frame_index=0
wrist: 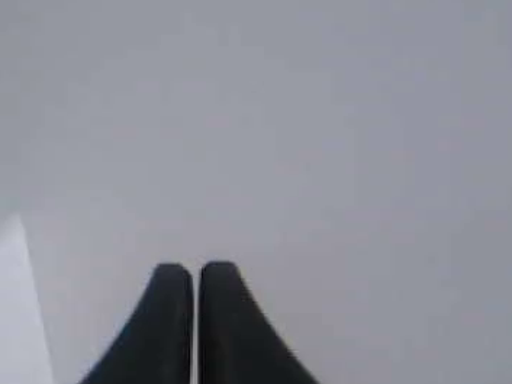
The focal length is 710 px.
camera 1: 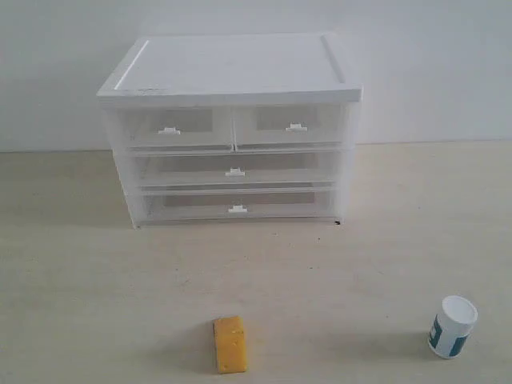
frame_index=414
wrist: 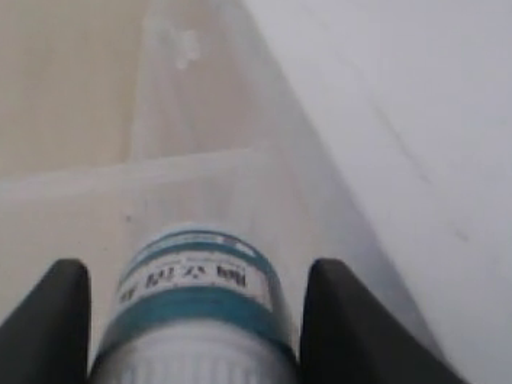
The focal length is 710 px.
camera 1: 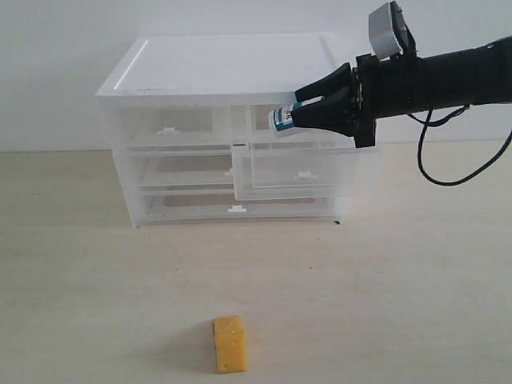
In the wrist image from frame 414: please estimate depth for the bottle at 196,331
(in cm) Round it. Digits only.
10
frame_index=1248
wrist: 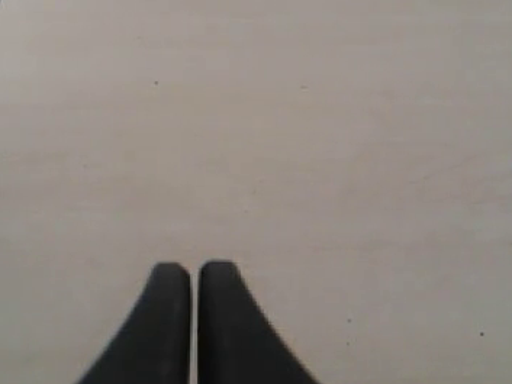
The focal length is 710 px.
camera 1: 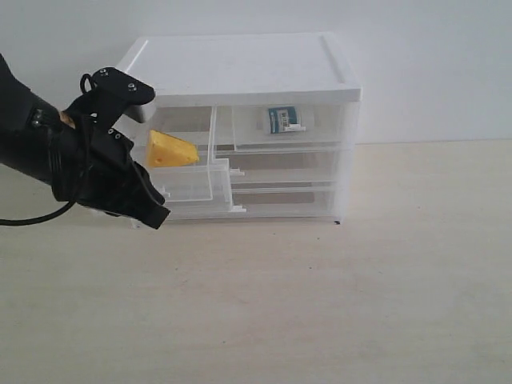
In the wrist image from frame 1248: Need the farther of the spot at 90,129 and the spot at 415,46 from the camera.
spot at 415,46
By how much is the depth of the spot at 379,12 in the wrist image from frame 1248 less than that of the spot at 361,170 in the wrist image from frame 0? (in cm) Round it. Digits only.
10
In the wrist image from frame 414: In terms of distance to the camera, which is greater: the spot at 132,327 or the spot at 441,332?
spot at 441,332
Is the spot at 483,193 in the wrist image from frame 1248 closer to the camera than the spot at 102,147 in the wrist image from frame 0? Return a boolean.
True
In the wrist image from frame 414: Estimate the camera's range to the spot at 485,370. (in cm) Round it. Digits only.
12
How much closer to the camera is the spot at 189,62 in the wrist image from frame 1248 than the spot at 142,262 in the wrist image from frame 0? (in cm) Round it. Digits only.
16
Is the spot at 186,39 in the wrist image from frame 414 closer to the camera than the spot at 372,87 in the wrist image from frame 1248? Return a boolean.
True
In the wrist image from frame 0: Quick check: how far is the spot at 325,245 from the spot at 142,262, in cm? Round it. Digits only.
17
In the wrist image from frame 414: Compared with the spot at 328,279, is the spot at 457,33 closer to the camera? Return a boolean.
False
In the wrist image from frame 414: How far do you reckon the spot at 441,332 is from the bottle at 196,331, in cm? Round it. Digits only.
5
